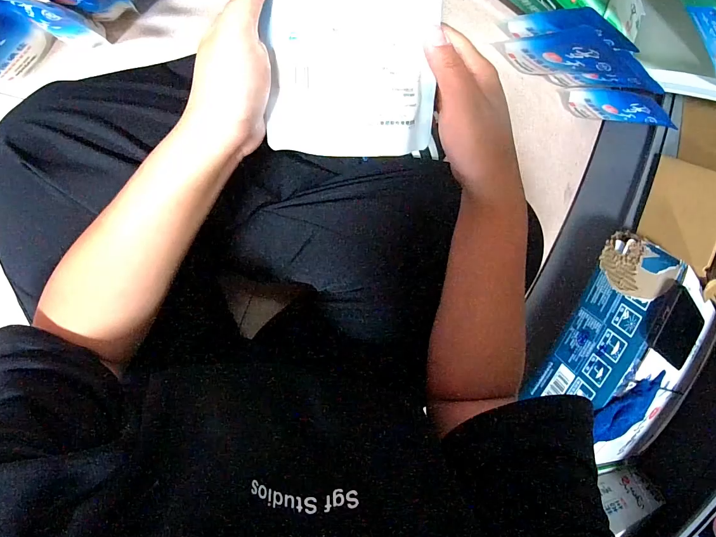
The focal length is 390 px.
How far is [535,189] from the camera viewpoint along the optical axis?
60.1cm

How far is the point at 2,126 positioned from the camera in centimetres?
18.7

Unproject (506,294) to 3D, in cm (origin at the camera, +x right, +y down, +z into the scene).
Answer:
(11.2, 1.9, 27.6)

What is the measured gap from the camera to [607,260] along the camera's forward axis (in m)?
0.459

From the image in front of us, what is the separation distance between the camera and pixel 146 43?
0.351 m

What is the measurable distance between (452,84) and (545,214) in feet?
1.627

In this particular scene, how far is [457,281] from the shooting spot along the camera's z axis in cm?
29.6

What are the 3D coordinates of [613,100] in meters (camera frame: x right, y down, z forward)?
(0.399, -0.243, 0.456)

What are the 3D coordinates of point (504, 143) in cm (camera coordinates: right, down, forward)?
(9.6, -7.8, 22.8)

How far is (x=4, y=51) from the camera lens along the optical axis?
0.229 metres

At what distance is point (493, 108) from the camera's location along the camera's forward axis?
216mm

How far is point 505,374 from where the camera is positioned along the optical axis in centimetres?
30.6

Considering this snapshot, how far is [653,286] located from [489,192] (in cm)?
32.0

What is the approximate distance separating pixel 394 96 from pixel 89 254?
0.218 m

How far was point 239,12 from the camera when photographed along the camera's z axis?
164 mm
